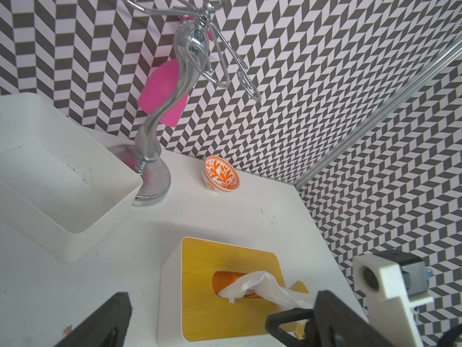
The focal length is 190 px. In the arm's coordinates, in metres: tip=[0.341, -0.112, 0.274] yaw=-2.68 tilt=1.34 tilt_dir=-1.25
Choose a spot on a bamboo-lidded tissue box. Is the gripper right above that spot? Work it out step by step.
Bamboo-lidded tissue box: at (198, 270)
Where the gripper would land: below the image
Gap right in the image ≈ 0.075 m
Gap up in the image ≈ 0.099 m
Image right, in the arm's axes = (cos(yaw), sin(yaw)) = (cos(-2.68), sin(-2.68)) = (-0.895, -0.445)
Image up, in the arm's axes = (-sin(yaw), cos(yaw)) = (0.445, -0.895)
Move = gap right × image right + gap up × image up = 0.075 × (-0.895, -0.445) + 0.099 × (0.445, -0.895) = (-0.023, -0.122) m
New position = tip + move = (0.341, -0.112) + (-0.023, -0.122) = (0.318, -0.234) m
Distance to move = √((-0.023)² + (-0.122)²) = 0.124 m
Lined up (within 0.02 m)? 0.124 ≥ 0.02, so no
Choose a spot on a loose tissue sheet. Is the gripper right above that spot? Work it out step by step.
Loose tissue sheet: at (258, 285)
Where the gripper would land: below the image
Gap right in the image ≈ 0.148 m
Gap up in the image ≈ 0.080 m
Image right, in the arm's axes = (cos(yaw), sin(yaw)) = (cos(-2.68), sin(-2.68)) = (-0.895, -0.445)
Image up, in the arm's axes = (-sin(yaw), cos(yaw)) = (0.445, -0.895)
Move = gap right × image right + gap up × image up = 0.148 × (-0.895, -0.445) + 0.080 × (0.445, -0.895) = (-0.097, -0.137) m
New position = tip + move = (0.341, -0.112) + (-0.097, -0.137) = (0.244, -0.249) m
Distance to move = √((-0.097)² + (-0.137)²) = 0.168 m
Lined up (within 0.02 m)? 0.168 ≥ 0.02, so no
